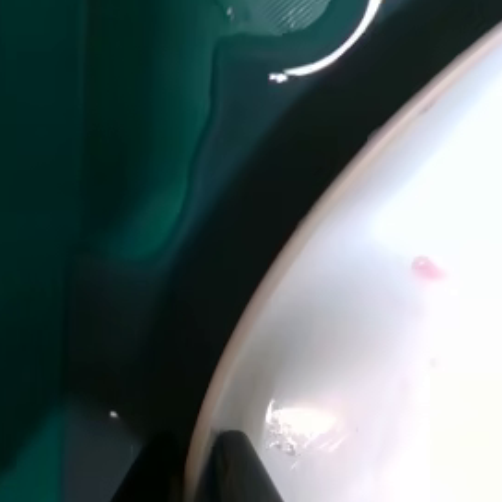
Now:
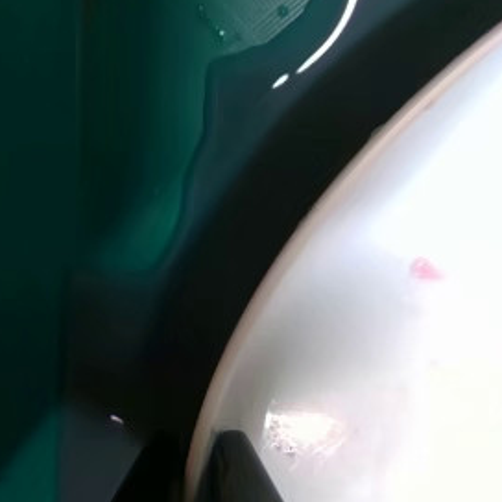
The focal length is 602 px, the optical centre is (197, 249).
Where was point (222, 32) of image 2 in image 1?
[229, 10]
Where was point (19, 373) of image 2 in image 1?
[23, 360]
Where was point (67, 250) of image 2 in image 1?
[72, 235]
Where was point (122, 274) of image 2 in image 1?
[128, 259]
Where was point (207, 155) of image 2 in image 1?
[215, 139]
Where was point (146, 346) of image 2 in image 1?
[152, 333]
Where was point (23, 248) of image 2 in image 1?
[27, 232]
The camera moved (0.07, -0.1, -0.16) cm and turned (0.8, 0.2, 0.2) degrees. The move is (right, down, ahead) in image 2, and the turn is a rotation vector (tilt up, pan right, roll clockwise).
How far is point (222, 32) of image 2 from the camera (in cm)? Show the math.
Same point in image 1: (229, 10)
Lens distortion: small
Without the rotation = (229, 10) rotated by (-0.8, -0.2, -0.2) degrees = (226, 20)
Parallax in y = 20 - 32 = -12 px
Pixels from centre = 20 - 249 = -229 px
Depth = (focal length * move down - pixels from centre * move ahead) / parallax = (602 * (-0.1) - (-229) * (-0.16)) / (-12) = (-60.2 - 36.64) / (-12) = -96.84 / (-12) = 8.1 cm
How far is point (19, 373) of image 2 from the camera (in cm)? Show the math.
Same point in image 1: (23, 360)
Lens distortion: small
Without the rotation = (23, 360) rotated by (-0.8, -0.2, -0.2) degrees = (21, 369)
Parallax in y = 369 - 373 = -4 px, too small to triangulate
Estimated depth: about 9.8 cm
